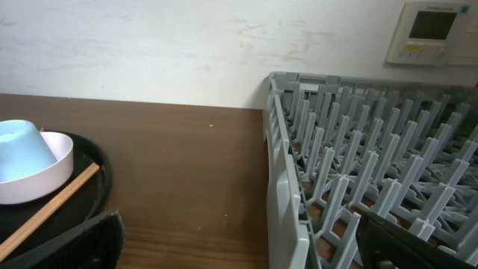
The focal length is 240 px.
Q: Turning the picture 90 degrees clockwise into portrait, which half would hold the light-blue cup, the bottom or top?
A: top
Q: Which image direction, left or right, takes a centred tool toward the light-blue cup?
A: left
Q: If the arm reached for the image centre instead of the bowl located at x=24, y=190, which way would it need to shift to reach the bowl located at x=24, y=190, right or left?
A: left
